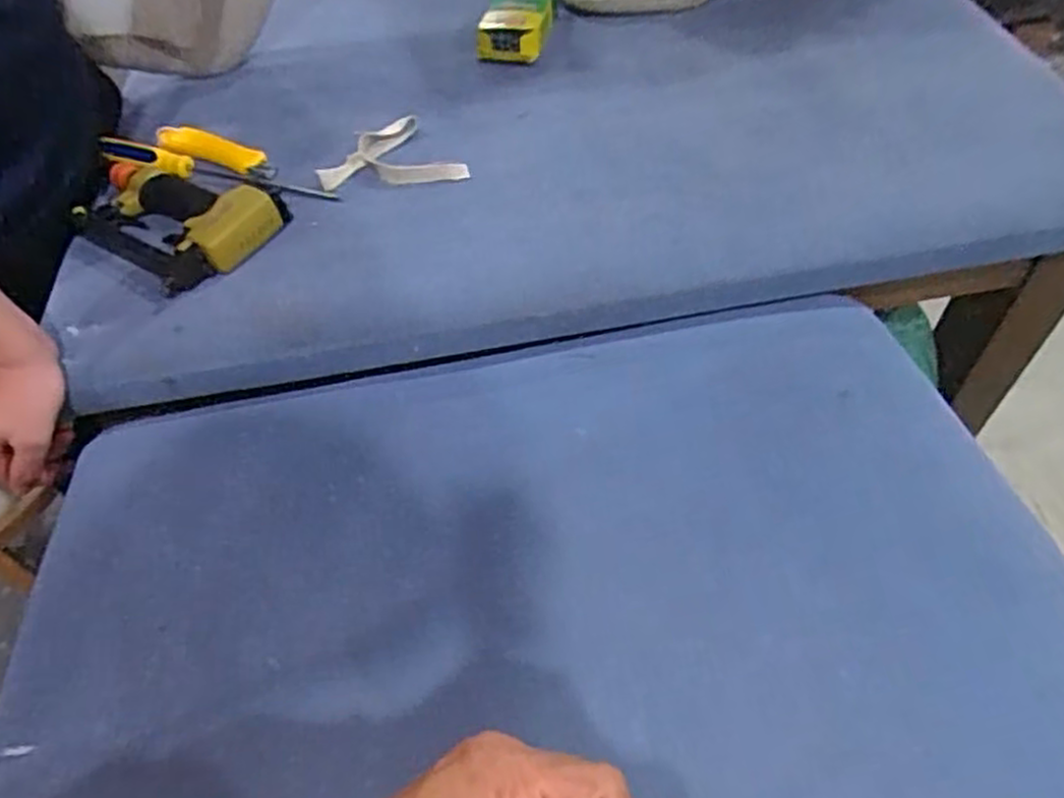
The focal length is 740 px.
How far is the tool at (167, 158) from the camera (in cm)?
79.6
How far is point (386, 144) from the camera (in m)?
0.769
